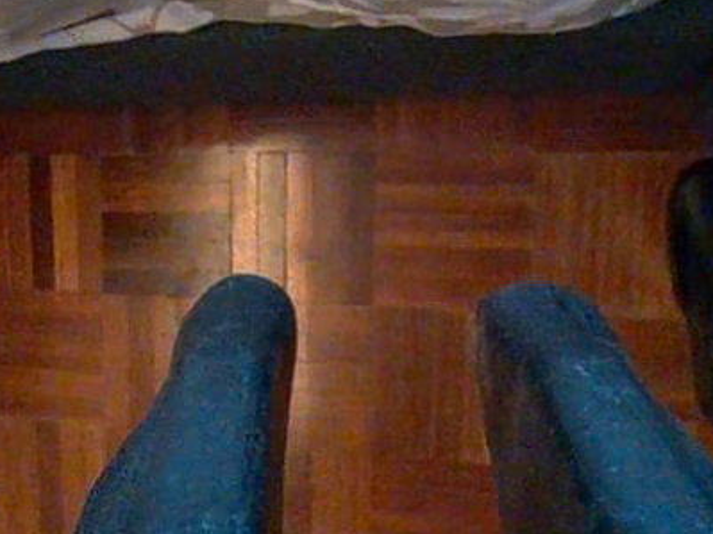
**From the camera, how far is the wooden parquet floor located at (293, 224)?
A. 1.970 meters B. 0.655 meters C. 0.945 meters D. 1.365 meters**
B

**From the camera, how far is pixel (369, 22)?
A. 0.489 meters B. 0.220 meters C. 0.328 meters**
C

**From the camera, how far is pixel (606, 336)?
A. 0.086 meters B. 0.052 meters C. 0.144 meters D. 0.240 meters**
A

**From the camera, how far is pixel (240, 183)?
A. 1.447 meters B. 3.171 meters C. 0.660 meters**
C

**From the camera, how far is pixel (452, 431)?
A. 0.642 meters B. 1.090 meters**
A

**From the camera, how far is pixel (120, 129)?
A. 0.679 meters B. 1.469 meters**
A

